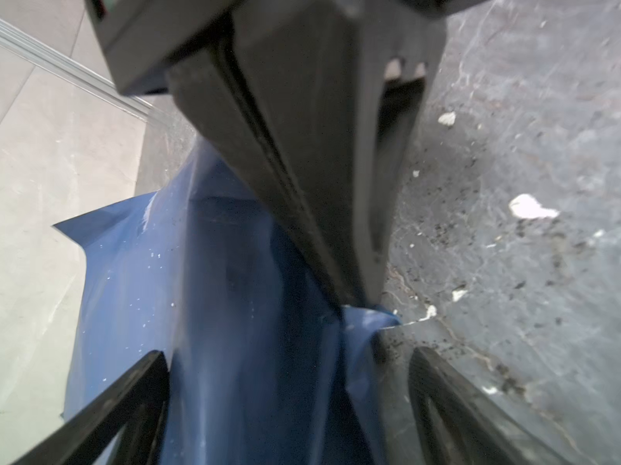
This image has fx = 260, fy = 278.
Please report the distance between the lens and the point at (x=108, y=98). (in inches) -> Close to 24.2 inches.
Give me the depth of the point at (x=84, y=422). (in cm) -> About 6.1 centimetres.
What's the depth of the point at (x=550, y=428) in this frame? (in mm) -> Somewhere near 86 millimetres.
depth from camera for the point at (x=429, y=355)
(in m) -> About 0.094 metres.
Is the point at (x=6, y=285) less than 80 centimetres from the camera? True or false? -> true
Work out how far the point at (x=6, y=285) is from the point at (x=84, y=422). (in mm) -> They're about 510 millimetres apart.
